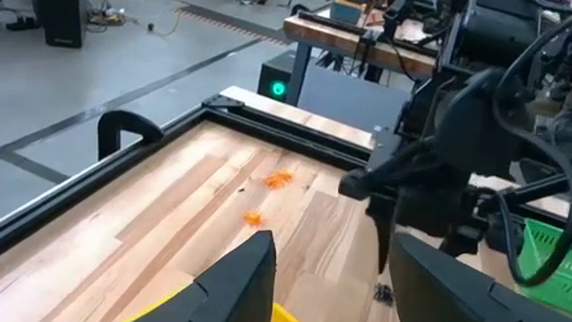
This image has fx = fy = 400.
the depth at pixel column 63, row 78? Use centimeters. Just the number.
277.0
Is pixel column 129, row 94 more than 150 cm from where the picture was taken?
yes
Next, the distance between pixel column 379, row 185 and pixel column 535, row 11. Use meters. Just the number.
0.210
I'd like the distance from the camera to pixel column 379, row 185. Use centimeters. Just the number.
40.9
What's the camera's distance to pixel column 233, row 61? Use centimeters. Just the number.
374.4
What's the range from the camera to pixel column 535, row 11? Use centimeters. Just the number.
35.6
